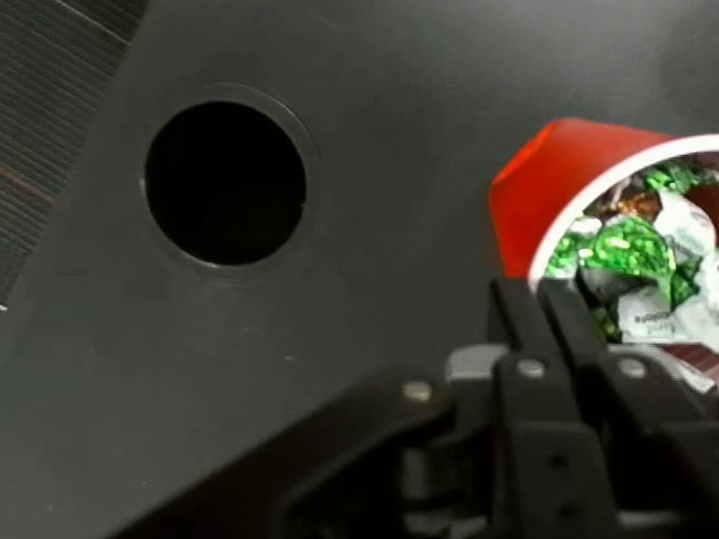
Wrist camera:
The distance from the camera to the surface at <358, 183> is 14.3 inches.
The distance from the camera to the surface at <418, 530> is 4.9 inches.
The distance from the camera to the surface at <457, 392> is 5.1 inches.
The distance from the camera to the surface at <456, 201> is 14.2 inches.
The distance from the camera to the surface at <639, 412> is 4.6 inches.
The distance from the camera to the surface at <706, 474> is 3.7 inches.
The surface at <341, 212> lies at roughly 14.4 inches from the camera.
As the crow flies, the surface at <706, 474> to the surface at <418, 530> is 1.8 inches.
